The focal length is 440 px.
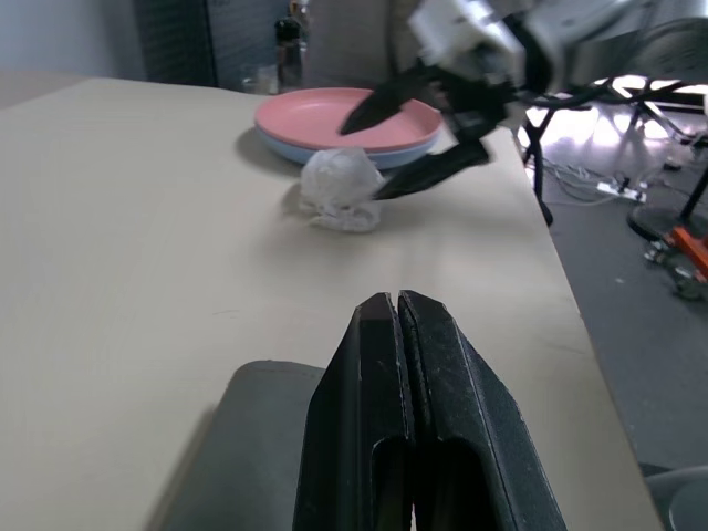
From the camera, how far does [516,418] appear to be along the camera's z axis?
0.208 feet

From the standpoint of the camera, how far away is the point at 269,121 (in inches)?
16.81

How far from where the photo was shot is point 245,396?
0.539 ft

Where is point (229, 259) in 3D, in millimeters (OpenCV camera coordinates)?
(-80, -5, 282)

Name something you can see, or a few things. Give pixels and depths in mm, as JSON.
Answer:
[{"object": "light blue plate", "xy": [387, 155], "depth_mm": 374}]

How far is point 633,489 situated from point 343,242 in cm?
20.7

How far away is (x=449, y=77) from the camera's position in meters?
0.264

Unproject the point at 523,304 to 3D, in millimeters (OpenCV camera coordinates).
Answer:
(103, 23, 266)

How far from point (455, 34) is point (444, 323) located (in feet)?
0.727

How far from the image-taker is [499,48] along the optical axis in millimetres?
245

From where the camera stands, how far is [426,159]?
0.963ft

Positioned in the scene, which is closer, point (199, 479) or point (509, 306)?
point (199, 479)

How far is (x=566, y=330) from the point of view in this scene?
250mm

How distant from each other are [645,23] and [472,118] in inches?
4.10

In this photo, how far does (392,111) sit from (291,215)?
10.5 cm

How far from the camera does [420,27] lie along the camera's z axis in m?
0.253

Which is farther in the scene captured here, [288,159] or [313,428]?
[288,159]

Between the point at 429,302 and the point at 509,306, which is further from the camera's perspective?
the point at 509,306
